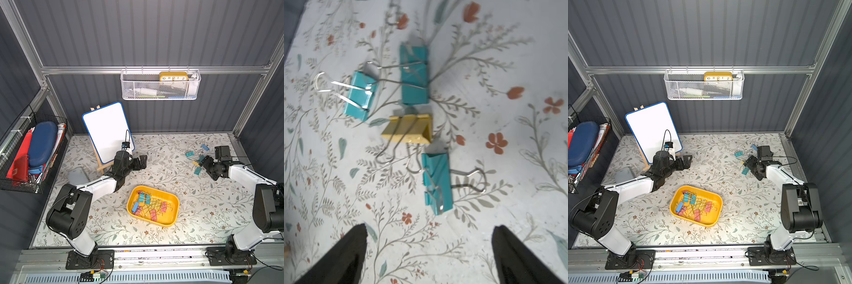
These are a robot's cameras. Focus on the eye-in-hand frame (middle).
How far is it from the fingertips to the yellow clip at column 409, row 132?
=> ~0.09 meters
Please report the distance between the lens and the teal clip at column 435, row 182.
=> ~0.15 meters
